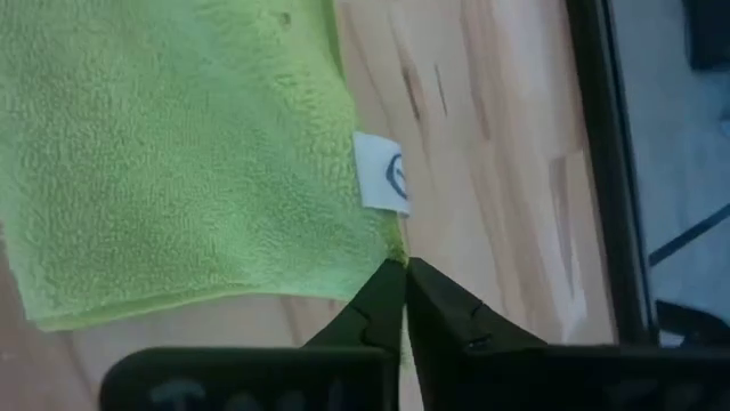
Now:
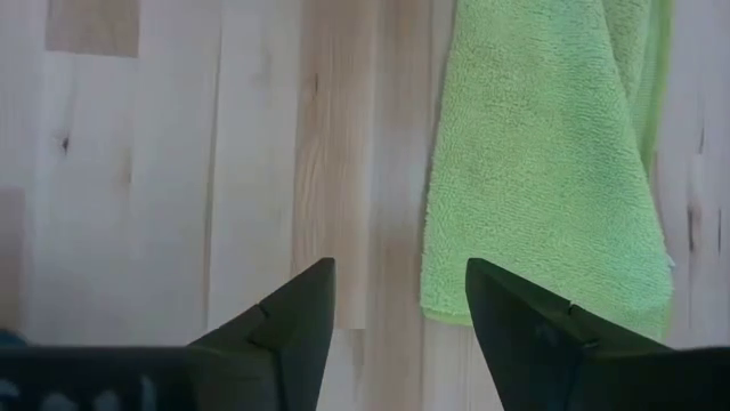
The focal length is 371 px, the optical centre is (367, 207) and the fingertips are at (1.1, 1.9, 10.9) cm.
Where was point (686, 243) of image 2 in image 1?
[410, 113]
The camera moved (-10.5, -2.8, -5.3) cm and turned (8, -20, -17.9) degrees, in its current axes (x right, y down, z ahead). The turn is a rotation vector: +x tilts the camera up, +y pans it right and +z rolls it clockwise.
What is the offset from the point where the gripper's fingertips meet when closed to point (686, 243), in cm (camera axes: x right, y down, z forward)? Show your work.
Match in image 1: (410, 113)
Lens distortion: small
Without the rotation = (410, 113) rotated by (-8, 20, 17.9) degrees = (571, 199)
Parallax in x = 571 - 686 = -115 px
Pixels from centre = 571 - 367 = 204 px
Depth = (focal length * move right - pixels from centre * move ahead) / parallax = (371 * (-10.5) - 204 * (-5.3)) / (-115) = (-3895.5 - (-1081.2)) / (-115) = -2814.3 / (-115) = 24.5 cm
Right of the camera ~ 21.4 cm
Down from the camera ~ 2.4 cm
From the fingertips = (right, down, depth) - fingertips = (21.4, 2.4, 24.5) - (1.1, 1.9, 10.9) = (20.3, 0.5, 13.6) cm
If I closed now, would that point be between the fingertips? no
